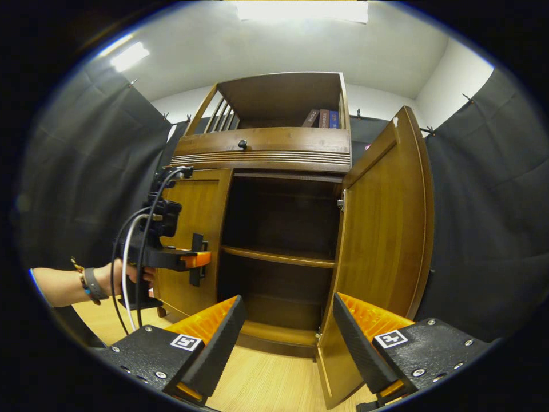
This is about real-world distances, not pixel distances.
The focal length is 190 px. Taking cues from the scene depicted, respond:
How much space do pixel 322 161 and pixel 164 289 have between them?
2.187 feet

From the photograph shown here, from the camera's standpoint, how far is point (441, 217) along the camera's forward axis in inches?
28.12

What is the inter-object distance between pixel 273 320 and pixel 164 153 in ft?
4.885

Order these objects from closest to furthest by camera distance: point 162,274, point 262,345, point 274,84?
point 262,345, point 162,274, point 274,84

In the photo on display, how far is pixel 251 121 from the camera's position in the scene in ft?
3.310

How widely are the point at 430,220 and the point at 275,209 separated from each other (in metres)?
0.730

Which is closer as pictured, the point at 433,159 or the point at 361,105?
the point at 433,159

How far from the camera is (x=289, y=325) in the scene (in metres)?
0.469

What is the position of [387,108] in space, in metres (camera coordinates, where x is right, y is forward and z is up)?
(1.239, 1.478, 1.266)

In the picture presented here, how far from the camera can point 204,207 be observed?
0.493m

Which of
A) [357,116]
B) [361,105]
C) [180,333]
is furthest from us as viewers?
[361,105]

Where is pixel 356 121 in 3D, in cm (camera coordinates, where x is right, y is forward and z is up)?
(54.1, 101.9, 65.3)

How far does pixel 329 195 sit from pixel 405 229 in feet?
1.905

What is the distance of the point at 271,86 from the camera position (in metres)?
0.701

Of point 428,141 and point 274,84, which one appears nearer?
point 274,84

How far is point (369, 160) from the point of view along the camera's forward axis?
237mm

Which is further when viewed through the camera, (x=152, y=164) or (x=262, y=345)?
(x=152, y=164)

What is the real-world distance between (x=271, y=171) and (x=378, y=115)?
178.1 centimetres

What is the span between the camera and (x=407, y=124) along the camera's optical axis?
0.128 meters

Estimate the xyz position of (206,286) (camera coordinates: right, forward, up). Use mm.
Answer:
(-193, 438, -251)

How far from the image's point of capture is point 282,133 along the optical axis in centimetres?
49.0

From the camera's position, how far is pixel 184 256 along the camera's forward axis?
0.325m

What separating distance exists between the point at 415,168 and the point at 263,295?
836mm
